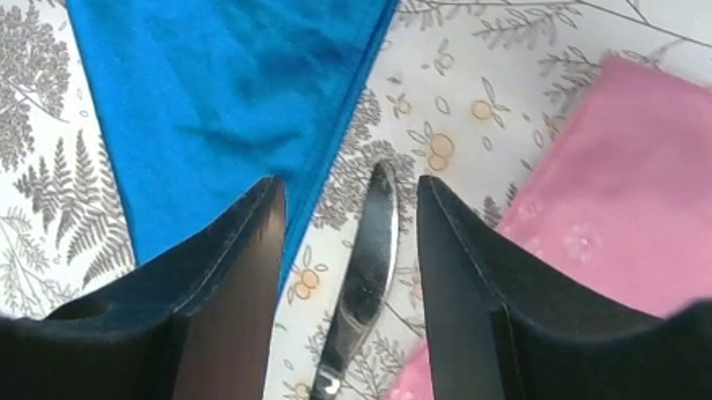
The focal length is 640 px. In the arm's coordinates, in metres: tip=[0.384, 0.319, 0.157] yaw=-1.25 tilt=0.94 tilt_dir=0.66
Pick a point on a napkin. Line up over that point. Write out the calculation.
Napkin: at (664, 182)
Where the gripper would land: (489, 152)
Error right in the picture ≈ 0.069 m
Error up in the picture ≈ -0.009 m
Picture right, in the arm's axes = (cos(yaw), sin(yaw)) = (cos(-1.25), sin(-1.25)) = (0.315, -0.949)
Picture up, in the arm's axes = (-sin(yaw), cos(yaw)) = (0.949, 0.315)
Move = error right × picture right + error up × picture up = 0.069 × (0.315, -0.949) + (-0.009) × (0.949, 0.315) = (0.013, -0.068) m
Target = tip + move = (0.384, 0.319) + (0.013, -0.068) = (0.397, 0.251) m
Distance to move = √(0.013² + (-0.068)²) = 0.069 m
Lined up before the move (within 0.02 m)? 0.069 ≥ 0.02, so no
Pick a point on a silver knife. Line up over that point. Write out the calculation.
Silver knife: at (374, 252)
Where the gripper would land: (489, 152)
Error right in the picture ≈ -0.054 m
Error up in the picture ≈ -0.048 m
Picture right, in the arm's axes = (cos(yaw), sin(yaw)) = (cos(-1.25), sin(-1.25)) = (0.315, -0.949)
Picture up, in the arm's axes = (-sin(yaw), cos(yaw)) = (0.949, 0.315)
Move = error right × picture right + error up × picture up = -0.054 × (0.315, -0.949) + (-0.048) × (0.949, 0.315) = (-0.063, 0.036) m
Target = tip + move = (0.384, 0.319) + (-0.063, 0.036) = (0.321, 0.355) m
Distance to move = √((-0.063)² + 0.036²) = 0.073 m
Lined up before the move (within 0.02 m)? 0.073 ≥ 0.02, so no
